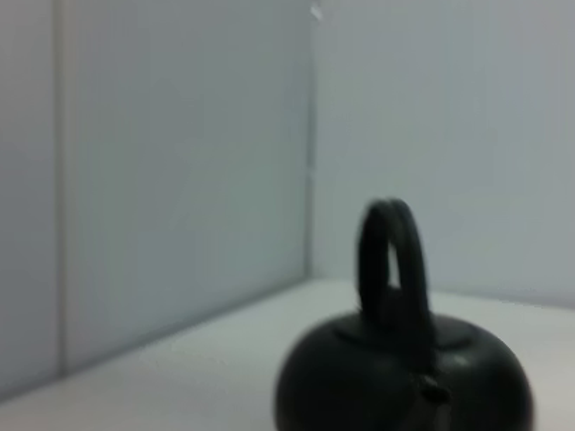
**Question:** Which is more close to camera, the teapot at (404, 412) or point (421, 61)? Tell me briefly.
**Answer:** The teapot at (404, 412) is closest.

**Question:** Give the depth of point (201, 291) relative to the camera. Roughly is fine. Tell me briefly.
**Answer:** Roughly 772 millimeters from the viewpoint.

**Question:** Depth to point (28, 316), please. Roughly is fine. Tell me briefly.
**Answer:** Roughly 594 millimeters from the viewpoint.

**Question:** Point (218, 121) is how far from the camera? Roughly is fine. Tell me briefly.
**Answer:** The camera is 771 millimeters from point (218, 121).

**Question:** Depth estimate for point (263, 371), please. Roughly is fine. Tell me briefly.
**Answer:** Around 686 millimeters.

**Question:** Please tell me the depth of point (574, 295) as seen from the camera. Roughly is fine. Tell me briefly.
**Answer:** It's about 861 millimeters away.

